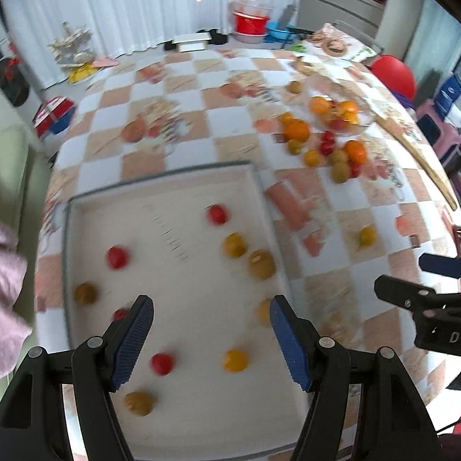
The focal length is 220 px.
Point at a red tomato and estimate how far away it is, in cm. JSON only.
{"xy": [117, 256], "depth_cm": 20.1}
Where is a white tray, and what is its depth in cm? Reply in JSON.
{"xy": [210, 413], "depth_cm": 16.7}
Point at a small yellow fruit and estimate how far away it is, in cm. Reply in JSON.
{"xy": [368, 233], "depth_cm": 20.7}
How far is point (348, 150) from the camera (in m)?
0.24
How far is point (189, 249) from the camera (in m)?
0.22
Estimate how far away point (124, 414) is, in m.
0.17
